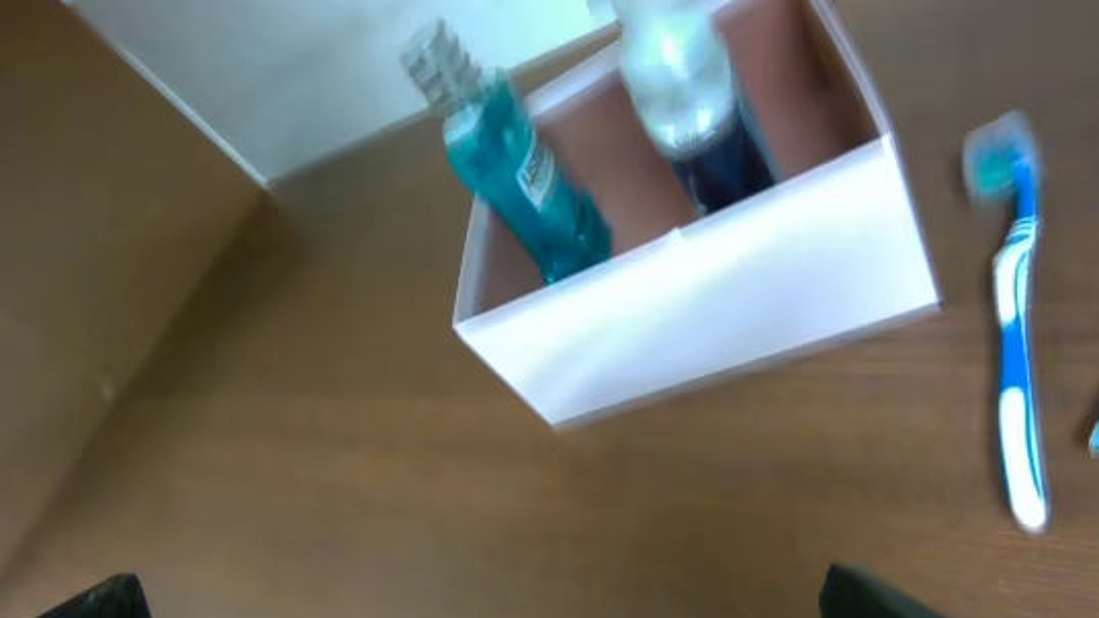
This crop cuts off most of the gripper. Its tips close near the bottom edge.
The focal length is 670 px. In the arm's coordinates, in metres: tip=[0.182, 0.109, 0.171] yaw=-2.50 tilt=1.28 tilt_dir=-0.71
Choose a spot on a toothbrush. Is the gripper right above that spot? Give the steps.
Toothbrush: pixel (999, 160)
Where the gripper would land: below the image
Gap right in the image ≈ 0.156 m
Gap up in the image ≈ 0.224 m
Image right, in the arm's axes = (cos(yaw), sin(yaw)) = (cos(-2.50), sin(-2.50)) = (-0.801, -0.598)
Image up, in the arm's axes = (-sin(yaw), cos(yaw)) = (0.598, -0.801)
Move = gap right · image right + gap up · image up = 0.156 · (-0.801, -0.598) + 0.224 · (0.598, -0.801) = (0.009, -0.273) m
Target = tip + move = (0.182, 0.109) + (0.009, -0.273) = (0.191, -0.164) m
Length of the move = √(0.009² + (-0.273)²) = 0.273 m
Lined up (within 0.02 m)? 0.273 ≥ 0.02, so no
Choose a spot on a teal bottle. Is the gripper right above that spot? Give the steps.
Teal bottle: pixel (500, 154)
Where the gripper would land: below the image
Gap right in the image ≈ -0.036 m
Gap up in the image ≈ 0.286 m
Image right, in the arm's axes = (cos(yaw), sin(yaw)) = (cos(-2.50), sin(-2.50)) = (-0.801, -0.598)
Image up, in the arm's axes = (-sin(yaw), cos(yaw)) = (0.598, -0.801)
Move = gap right · image right + gap up · image up = -0.036 · (-0.801, -0.598) + 0.286 · (0.598, -0.801) = (0.200, -0.208) m
Target = tip + move = (0.182, 0.109) + (0.200, -0.208) = (0.382, -0.099) m
Length of the move = √(0.200² + (-0.208)²) = 0.289 m
Lined up (within 0.02 m)? 0.289 ≥ 0.02, so no
